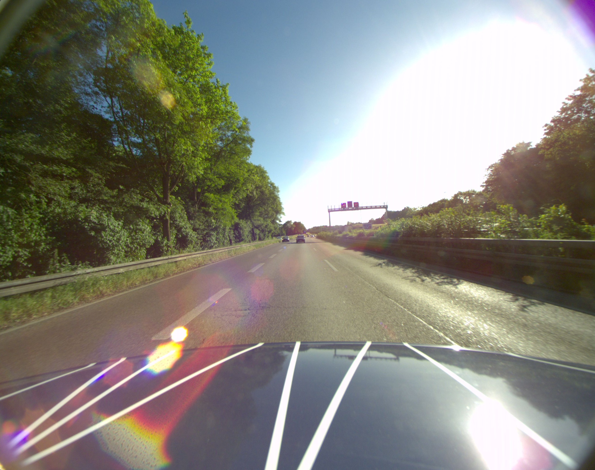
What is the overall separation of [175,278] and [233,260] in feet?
20.6

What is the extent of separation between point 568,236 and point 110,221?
1635 cm

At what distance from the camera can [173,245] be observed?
14.5 metres

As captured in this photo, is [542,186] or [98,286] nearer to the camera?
[98,286]

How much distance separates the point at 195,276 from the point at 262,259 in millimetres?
6038

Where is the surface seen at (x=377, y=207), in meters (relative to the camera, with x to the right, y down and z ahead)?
(21.45, -8.13, 57.09)

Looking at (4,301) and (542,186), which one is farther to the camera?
(542,186)

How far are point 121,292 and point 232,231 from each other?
819 inches

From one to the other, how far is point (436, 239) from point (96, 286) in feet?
43.3

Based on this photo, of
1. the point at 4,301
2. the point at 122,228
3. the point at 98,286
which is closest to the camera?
the point at 4,301

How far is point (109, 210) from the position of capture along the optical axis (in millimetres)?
10672

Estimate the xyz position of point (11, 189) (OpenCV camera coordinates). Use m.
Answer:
(-12.28, -2.06, 8.94)

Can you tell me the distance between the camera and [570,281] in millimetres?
4946

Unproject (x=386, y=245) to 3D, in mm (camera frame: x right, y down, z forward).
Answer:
(6483, 609, 15467)

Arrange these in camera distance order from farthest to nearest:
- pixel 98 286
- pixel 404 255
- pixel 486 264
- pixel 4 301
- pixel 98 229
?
pixel 404 255, pixel 98 229, pixel 486 264, pixel 98 286, pixel 4 301

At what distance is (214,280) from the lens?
833 cm

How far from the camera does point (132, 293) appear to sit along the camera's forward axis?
6654 millimetres

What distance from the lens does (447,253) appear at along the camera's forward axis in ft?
29.0

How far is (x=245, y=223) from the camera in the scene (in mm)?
30560

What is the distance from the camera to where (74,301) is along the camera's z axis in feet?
17.4

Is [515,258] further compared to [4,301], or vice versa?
[515,258]

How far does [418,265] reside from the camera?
399 inches

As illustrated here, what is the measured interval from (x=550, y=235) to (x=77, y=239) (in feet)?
58.3
